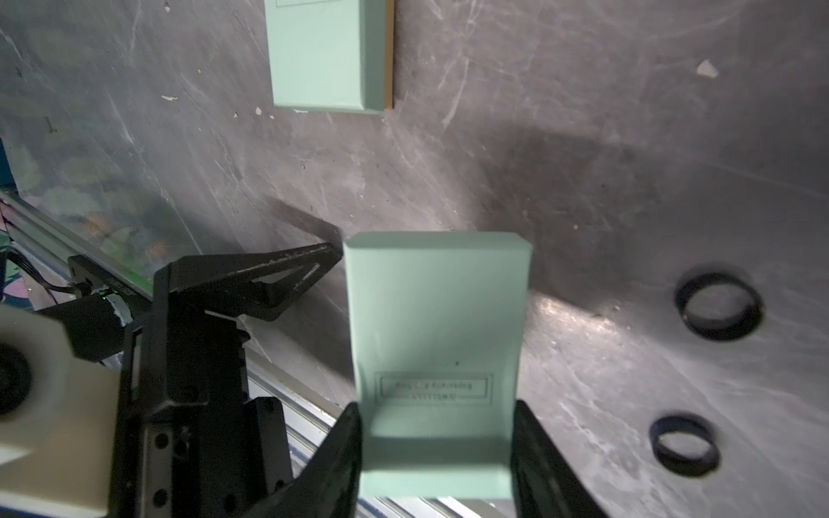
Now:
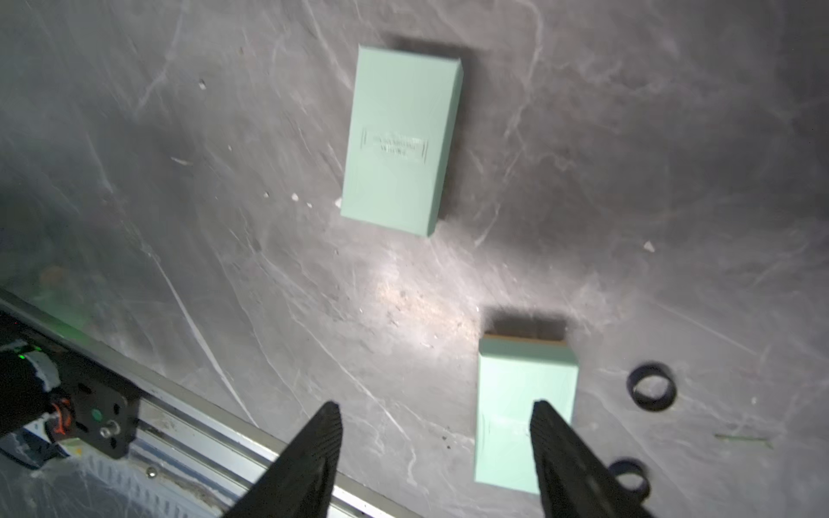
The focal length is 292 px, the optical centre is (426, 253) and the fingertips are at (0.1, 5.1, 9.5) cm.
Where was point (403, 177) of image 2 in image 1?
[324, 32]
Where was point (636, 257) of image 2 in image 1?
[683, 92]
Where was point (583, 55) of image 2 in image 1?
out of view
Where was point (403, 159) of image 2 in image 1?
[320, 5]
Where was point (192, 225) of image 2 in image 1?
[188, 163]
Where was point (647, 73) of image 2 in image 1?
out of view
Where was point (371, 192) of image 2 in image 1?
[297, 64]
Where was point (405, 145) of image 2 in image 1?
out of view
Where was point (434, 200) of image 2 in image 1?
[367, 57]
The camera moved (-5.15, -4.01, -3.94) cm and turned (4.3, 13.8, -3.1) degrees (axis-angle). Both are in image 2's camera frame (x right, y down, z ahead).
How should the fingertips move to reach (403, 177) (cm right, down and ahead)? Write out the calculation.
Match in image 1: (324, 32)
Lens distortion: small
With the camera's turn undone = (324, 32) rotated by (-4.3, -13.8, 3.1) degrees = (258, 35)
Shift in x = 258 - 403 = -145 px
Pixels from centre = 258 - 426 = -168 px
Depth = (focal length * move right - pixels from centre * move ahead) / shift = (292 * (-5.15) - (-168) * (-3.94)) / (-145) = (-1503.8 - 661.92) / (-145) = -2165.72 / (-145) = 14.9 cm
Right of the camera ≈ -1.2 cm
Down from the camera ≈ -3.6 cm
Offset = (right, down, depth) - fingertips = (-1.2, -3.6, 14.9) - (0.1, 5.1, 9.5) = (-1.3, -8.7, 5.4) cm
Between the fingers? no
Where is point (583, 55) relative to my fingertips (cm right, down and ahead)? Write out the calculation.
Match in image 1: out of view, so can't triangulate
Depth ≈ 14.7 cm
Right of the camera ≈ 7.9 cm
Down from the camera ≈ -9.3 cm
Offset = (right, down, depth) - fingertips = (7.9, -9.3, 14.7) - (0.1, 5.1, 9.5) = (7.8, -14.4, 5.2) cm
Between the fingers? no
